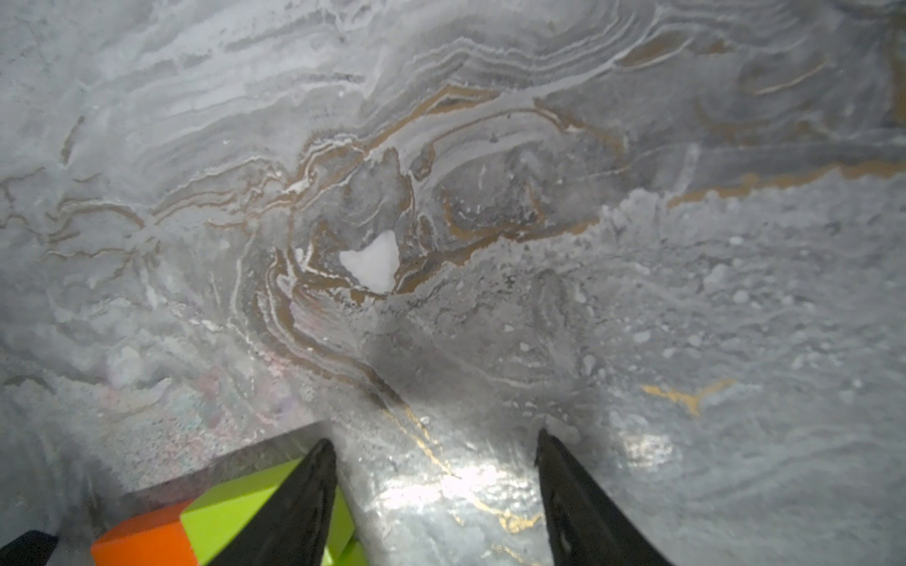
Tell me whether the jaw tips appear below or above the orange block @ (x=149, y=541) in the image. above
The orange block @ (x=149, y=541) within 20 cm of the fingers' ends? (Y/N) Y
